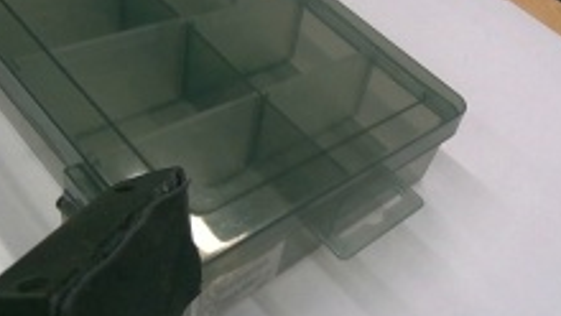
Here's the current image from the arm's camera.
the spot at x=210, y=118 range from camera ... 0.196 m
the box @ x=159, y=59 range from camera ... 0.233 m
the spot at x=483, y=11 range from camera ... 0.371 m
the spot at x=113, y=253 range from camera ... 0.071 m
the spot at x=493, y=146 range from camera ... 0.274 m
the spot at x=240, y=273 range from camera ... 0.176 m
